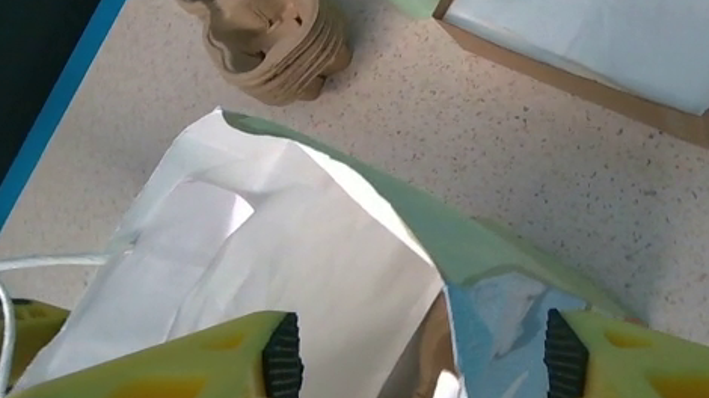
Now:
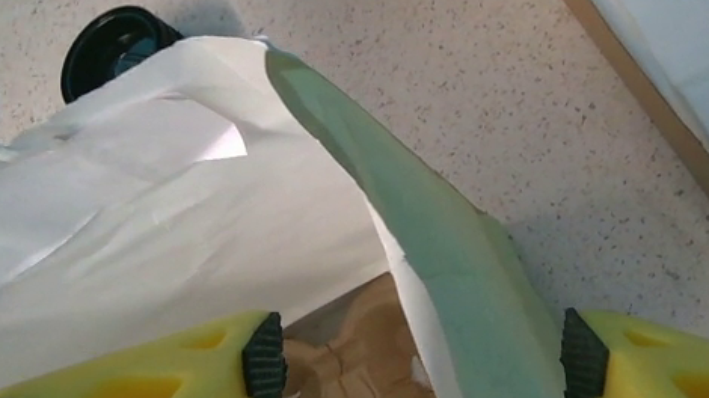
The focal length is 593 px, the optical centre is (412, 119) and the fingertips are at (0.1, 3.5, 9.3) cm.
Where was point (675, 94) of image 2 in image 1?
[564, 61]
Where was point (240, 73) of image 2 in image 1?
[221, 147]
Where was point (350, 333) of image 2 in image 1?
[430, 373]
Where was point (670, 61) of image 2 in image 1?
[549, 42]
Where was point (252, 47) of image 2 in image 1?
[215, 118]
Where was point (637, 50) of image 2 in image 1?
[523, 48]
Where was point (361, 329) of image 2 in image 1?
[437, 365]
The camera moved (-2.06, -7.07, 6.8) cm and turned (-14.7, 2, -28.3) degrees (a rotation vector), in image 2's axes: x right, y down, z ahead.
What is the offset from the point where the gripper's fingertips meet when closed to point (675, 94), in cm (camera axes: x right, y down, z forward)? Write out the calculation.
In image 1: (564, 61)
Lens distortion: small
Corrected for the turn = (564, 61) rotated by (14.7, -2, 28.3) degrees = (596, -13)
Shift in y = -13 - 94 = -107 px
Pixels from centre = -13 - 119 = -132 px
Depth = (focal length * move down - pixels from centre * move ahead) / shift = (593 * (-7.07) - (-132) * 6.8) / (-107) = (-4192.51 - (-897.6)) / (-107) = -3294.91 / (-107) = 30.8 cm
Right of the camera = (x - centre x) * depth / focal length = (675 - 412) * 30.8 / 593 = 13.7 cm
Down from the camera = (y - centre y) * depth / focal length = (94 - 119) * 30.8 / 593 = -1.3 cm
Offset = (right, down, depth) - fingertips = (13.7, -1.3, 30.8) - (0.1, 3.5, 9.3) = (13.6, -4.8, 21.5) cm
Between the fingers? no
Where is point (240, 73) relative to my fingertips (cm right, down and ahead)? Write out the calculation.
In image 1: (221, 147)
Lens distortion: small
Corrected for the turn = (221, 147) rotated by (14.7, -2, 28.3) degrees = (238, -107)
Shift in y = -107 - 73 = -180 px
Pixels from centre = -107 - 119 = -226 px
Depth = (focal length * move down - pixels from centre * move ahead) / shift = (593 * (-7.07) - (-226) * 6.8) / (-180) = (-4192.51 - (-1536.8)) / (-180) = -2655.71 / (-180) = 14.8 cm
Right of the camera = (x - centre x) * depth / focal length = (240 - 412) * 14.8 / 593 = -4.3 cm
Down from the camera = (y - centre y) * depth / focal length = (73 - 119) * 14.8 / 593 = -1.1 cm
Offset = (right, down, depth) - fingertips = (-4.3, -1.1, 14.8) - (0.1, 3.5, 9.3) = (-4.4, -4.6, 5.5) cm
Between the fingers? no
